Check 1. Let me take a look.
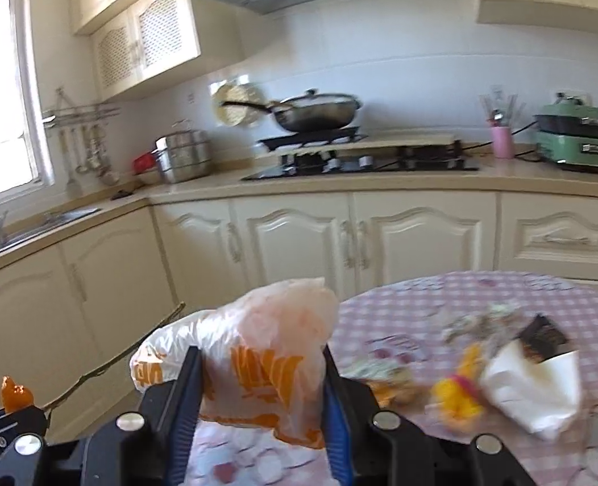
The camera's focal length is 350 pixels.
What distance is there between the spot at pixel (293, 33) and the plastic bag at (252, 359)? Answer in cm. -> 164.9
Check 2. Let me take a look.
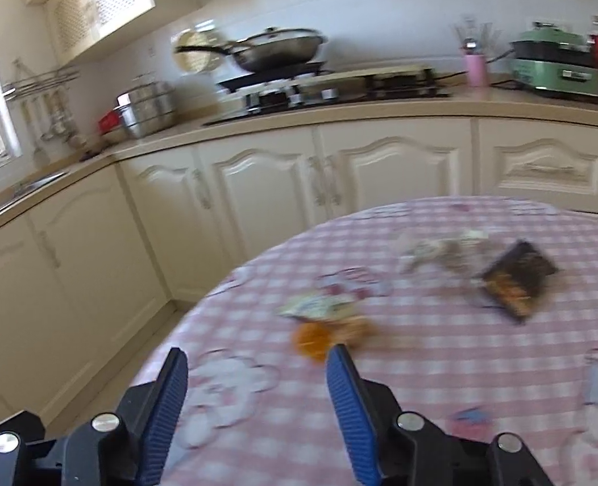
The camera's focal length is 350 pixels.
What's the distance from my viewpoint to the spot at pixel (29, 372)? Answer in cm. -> 86.1
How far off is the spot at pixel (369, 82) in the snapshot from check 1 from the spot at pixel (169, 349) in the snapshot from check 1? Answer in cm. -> 147.1
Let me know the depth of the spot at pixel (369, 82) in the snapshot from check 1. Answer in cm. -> 135.6
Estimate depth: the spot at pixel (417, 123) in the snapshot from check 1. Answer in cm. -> 133.0
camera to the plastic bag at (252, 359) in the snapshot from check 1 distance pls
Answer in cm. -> 9.9
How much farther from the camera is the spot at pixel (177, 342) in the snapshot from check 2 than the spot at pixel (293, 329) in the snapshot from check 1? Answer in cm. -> 18.4
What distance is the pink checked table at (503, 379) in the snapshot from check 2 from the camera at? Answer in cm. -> 19.4
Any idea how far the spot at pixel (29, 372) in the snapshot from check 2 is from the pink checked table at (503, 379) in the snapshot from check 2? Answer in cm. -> 128.3
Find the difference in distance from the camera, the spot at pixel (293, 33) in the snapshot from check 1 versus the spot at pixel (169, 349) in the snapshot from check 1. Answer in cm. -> 128.0
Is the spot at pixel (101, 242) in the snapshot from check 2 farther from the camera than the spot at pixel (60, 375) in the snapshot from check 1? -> yes
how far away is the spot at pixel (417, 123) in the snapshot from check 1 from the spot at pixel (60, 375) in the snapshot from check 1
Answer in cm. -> 165.9
